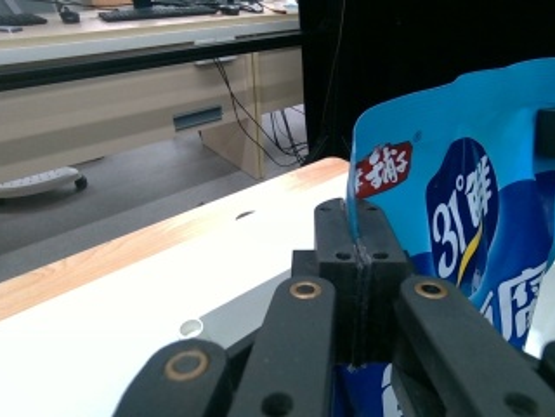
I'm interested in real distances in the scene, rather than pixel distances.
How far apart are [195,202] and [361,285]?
1724mm

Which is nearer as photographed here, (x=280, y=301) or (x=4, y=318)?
(x=280, y=301)

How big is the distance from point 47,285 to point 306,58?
4.120ft

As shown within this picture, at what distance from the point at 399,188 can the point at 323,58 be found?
141.5 cm

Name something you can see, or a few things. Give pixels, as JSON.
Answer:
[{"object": "pouch", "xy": [474, 200]}]

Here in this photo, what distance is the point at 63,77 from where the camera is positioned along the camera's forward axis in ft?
3.142

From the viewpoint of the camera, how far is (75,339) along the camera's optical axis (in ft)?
1.249

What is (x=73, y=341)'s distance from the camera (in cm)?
37.9

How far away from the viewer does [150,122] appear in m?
1.486

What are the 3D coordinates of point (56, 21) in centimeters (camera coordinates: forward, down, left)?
(137.1, -65.4, 77.1)

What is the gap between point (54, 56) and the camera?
1168 millimetres

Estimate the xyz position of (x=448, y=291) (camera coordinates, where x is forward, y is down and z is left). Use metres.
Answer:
(0.070, 0.016, -0.033)

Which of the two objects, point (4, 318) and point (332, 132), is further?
point (332, 132)

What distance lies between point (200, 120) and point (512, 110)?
1540mm

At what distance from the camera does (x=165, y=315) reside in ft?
1.319

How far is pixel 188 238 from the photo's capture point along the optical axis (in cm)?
53.2

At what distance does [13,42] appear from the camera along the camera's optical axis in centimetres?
113.2

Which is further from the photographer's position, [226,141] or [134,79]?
[226,141]
